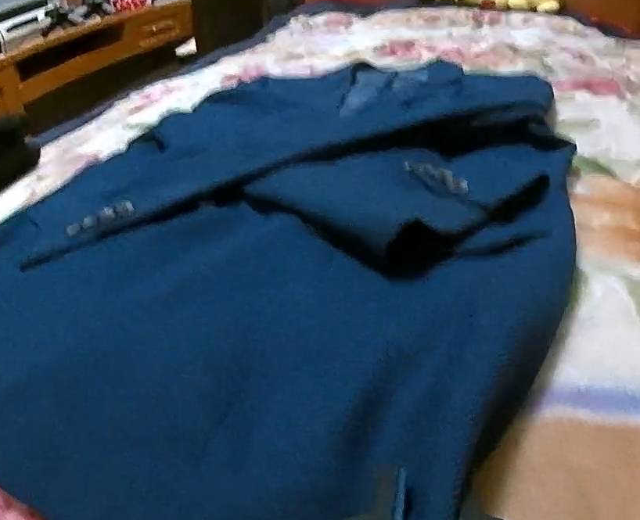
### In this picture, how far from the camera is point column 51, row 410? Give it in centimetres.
About 15.5 centimetres.

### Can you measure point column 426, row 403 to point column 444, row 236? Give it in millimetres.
Approximately 84 millimetres.

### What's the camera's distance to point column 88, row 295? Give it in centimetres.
It's roughly 20.7 centimetres from the lens.

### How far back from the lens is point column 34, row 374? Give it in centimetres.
16.7 centimetres or so.

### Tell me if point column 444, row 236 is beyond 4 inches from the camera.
Yes.

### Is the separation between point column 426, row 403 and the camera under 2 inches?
No.

